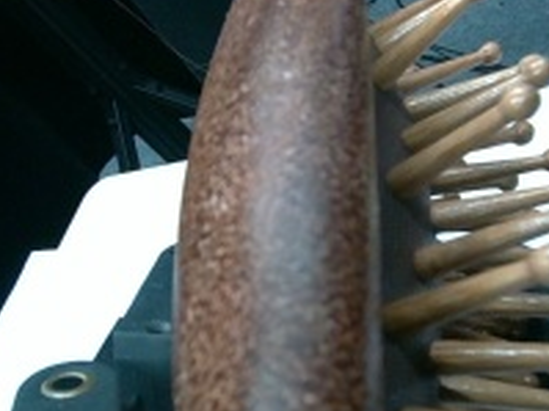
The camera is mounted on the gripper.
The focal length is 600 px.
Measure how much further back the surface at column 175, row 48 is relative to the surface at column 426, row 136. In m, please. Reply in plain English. The surface at column 175, row 48 sits 1.48 m further back.
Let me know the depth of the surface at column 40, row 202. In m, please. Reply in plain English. Depth: 1.48 m.
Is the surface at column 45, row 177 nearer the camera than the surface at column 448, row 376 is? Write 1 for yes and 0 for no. 0
